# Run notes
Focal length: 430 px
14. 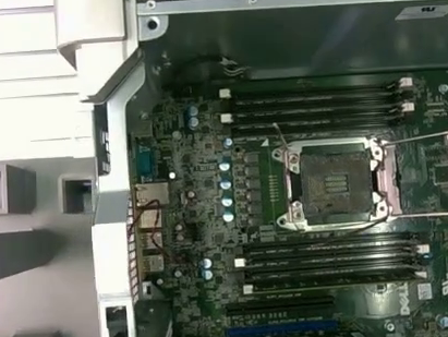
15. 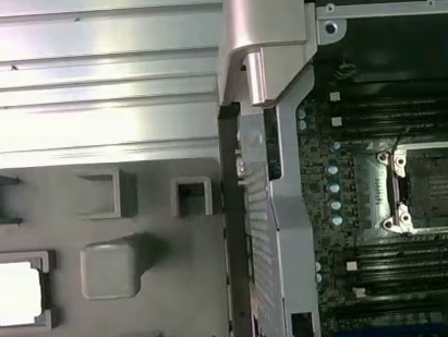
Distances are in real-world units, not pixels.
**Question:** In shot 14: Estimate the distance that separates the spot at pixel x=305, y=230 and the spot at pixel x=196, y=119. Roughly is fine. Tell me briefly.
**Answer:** Somewhere around 129 millimetres.

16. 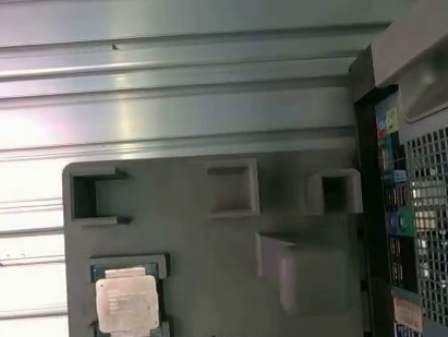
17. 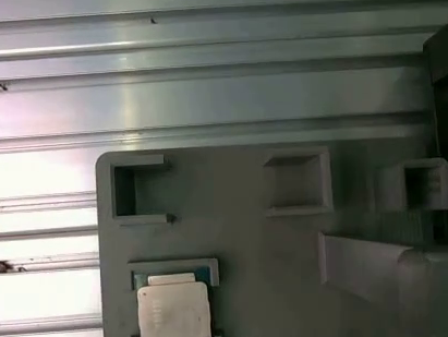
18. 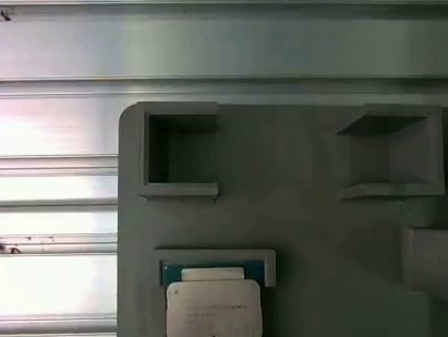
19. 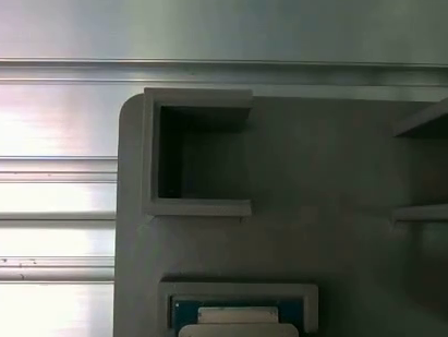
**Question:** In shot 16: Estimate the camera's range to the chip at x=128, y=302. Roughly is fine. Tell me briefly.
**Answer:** The camera is 295 millimetres from the chip at x=128, y=302.

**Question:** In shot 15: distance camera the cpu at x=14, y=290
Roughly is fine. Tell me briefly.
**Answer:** 335 millimetres.

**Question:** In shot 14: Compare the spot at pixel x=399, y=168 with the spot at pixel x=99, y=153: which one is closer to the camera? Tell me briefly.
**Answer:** The spot at pixel x=99, y=153 is nearer the lens.

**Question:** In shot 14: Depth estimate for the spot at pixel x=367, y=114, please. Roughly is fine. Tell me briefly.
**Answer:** The depth is 369 millimetres.

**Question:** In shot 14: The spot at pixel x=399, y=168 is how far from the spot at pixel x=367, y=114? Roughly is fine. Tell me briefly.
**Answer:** About 52 millimetres apart.

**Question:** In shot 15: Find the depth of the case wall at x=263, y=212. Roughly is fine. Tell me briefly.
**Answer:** The camera is 242 millimetres from the case wall at x=263, y=212.

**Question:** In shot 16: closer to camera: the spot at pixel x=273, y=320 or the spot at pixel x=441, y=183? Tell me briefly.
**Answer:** Pretty sure it's the spot at pixel x=441, y=183.

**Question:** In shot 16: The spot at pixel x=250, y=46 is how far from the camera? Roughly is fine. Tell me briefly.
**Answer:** About 341 millimetres.

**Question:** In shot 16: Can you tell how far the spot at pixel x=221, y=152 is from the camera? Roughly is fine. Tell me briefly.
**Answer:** It's 331 millimetres away.

